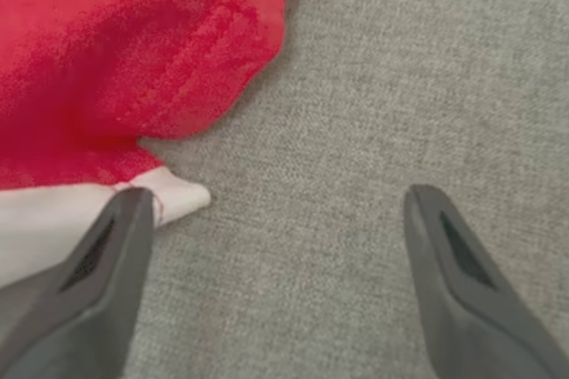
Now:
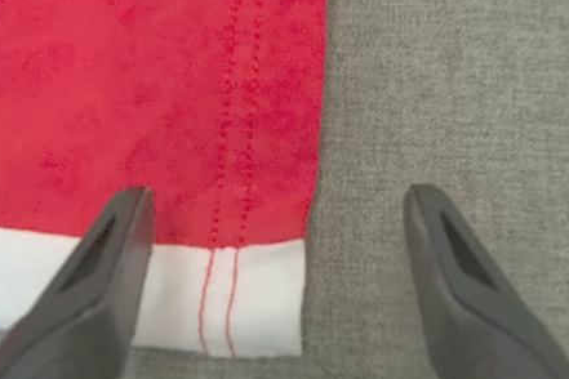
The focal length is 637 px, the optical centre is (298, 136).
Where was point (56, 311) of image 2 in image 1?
on the gripper
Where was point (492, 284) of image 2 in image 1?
on the gripper
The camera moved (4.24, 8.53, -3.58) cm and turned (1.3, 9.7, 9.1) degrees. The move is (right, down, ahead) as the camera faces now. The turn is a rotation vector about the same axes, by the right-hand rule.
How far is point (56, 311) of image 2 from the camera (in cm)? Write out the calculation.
Match in image 1: it moves with the camera, so can't triangulate
Depth ~ 8.1 cm
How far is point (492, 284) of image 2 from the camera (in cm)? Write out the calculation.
Match in image 1: it moves with the camera, so can't triangulate
Depth ~ 8.5 cm
